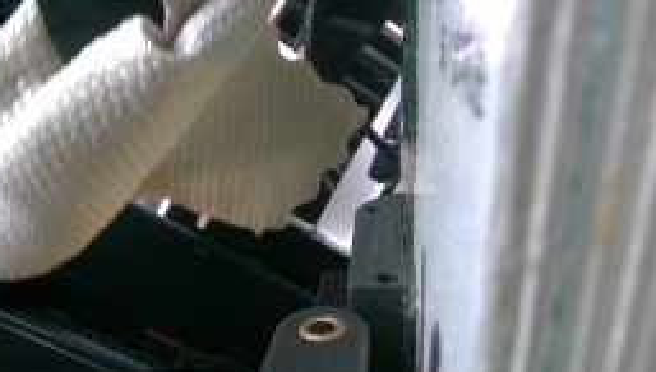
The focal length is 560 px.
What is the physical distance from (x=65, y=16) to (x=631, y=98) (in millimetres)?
120

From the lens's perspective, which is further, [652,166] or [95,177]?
[95,177]

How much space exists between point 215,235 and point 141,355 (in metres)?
0.515

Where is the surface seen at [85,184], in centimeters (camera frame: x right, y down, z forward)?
(-5.6, 0.0, 13.7)

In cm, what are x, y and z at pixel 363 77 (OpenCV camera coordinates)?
(15.5, -44.3, 231.6)

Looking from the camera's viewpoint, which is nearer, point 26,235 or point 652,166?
point 652,166

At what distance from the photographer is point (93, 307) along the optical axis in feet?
6.348

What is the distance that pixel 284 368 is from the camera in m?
0.071

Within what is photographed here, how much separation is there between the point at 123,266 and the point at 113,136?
1.845 meters

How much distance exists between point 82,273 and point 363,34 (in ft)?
4.190

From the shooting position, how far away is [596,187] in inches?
1.51

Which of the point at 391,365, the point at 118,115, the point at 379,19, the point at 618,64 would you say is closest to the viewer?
the point at 618,64

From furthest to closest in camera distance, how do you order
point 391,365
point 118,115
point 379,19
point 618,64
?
point 379,19 → point 118,115 → point 391,365 → point 618,64

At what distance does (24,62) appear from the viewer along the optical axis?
13.1 cm

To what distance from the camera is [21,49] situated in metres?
0.131

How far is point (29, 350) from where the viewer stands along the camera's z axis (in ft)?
4.758

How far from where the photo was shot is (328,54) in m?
1.170

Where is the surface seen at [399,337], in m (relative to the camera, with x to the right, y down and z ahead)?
(0.012, 0.025, 0.088)

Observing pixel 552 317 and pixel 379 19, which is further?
pixel 379 19

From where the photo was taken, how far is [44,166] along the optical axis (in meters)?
0.133

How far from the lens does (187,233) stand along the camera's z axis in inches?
68.03

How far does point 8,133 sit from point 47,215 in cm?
2.1

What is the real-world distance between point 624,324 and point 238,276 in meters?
1.772
